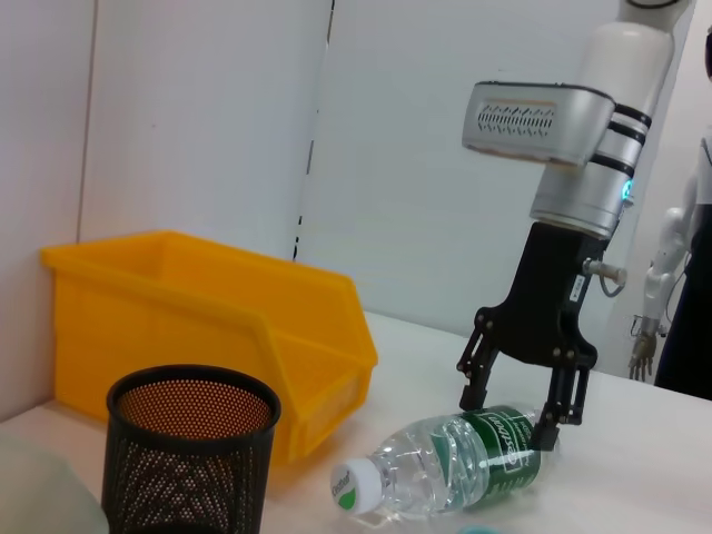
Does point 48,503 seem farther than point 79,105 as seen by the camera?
No

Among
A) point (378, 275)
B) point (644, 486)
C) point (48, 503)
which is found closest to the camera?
point (48, 503)

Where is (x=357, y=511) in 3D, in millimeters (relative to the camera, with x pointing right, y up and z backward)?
(6, -142, -401)

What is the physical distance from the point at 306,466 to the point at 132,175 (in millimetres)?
272

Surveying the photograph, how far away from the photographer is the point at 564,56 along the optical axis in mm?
759

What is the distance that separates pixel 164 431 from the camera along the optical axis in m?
0.363

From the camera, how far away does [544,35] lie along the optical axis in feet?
2.496

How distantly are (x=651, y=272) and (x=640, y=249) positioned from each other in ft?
0.456

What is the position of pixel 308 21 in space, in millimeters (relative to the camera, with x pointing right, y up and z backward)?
(-45, 286, -784)

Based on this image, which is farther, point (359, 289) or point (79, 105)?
point (359, 289)

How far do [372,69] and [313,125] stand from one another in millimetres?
102

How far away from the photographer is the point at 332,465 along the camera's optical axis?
19.36 inches

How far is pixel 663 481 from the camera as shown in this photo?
0.551 meters

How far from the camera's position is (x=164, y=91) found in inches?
22.28

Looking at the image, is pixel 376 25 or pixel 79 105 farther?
pixel 376 25

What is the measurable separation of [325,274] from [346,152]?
357 mm

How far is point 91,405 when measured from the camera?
500mm

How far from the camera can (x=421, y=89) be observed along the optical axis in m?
0.820

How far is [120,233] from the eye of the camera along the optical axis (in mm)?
560

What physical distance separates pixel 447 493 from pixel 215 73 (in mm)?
422

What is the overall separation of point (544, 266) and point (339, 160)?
0.448 meters

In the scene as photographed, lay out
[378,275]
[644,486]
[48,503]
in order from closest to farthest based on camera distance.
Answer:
1. [48,503]
2. [644,486]
3. [378,275]

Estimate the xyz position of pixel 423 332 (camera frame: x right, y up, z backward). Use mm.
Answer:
(93, -77, -837)
